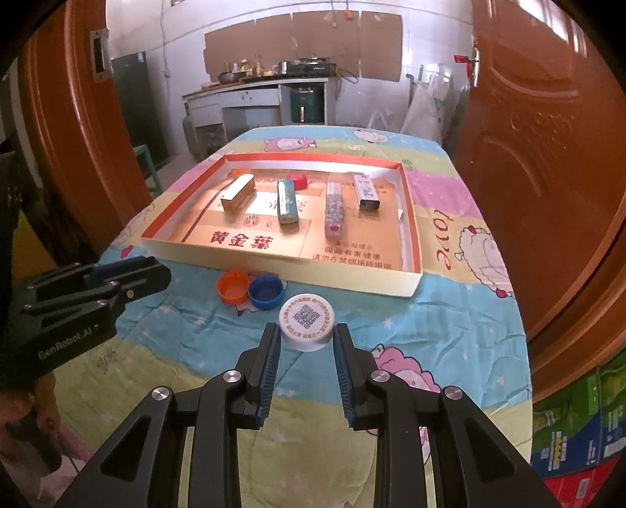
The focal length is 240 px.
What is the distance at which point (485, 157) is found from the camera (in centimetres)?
61.8

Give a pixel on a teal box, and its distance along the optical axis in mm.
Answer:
(287,201), 283 mm

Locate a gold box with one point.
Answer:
(238,192)

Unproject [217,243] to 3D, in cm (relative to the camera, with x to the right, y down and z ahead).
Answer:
(-10.4, -2.8, 26.3)

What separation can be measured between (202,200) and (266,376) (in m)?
0.310

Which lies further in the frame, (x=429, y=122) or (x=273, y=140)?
(x=429, y=122)

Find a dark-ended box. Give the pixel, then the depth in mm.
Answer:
[366,192], 294 mm

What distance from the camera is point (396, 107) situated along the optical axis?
5.161ft

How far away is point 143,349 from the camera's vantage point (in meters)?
0.176

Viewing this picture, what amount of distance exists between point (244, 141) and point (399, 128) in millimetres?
1359

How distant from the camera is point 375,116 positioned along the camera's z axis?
1.104 metres

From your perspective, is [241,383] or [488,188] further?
[488,188]

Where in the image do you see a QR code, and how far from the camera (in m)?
(306,322), 0.121 m

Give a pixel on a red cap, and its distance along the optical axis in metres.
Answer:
(297,180), 0.324 metres

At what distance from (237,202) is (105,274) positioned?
0.647ft

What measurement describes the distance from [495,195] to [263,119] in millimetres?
1878

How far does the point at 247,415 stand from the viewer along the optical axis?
61mm

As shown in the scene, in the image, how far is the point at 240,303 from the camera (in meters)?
0.205

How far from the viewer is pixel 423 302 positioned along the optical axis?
19.8 centimetres

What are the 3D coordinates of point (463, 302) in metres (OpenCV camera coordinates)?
(0.147, 0.033, 0.196)

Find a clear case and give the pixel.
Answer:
[333,213]

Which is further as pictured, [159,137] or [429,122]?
[159,137]

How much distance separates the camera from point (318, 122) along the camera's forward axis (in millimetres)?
1555
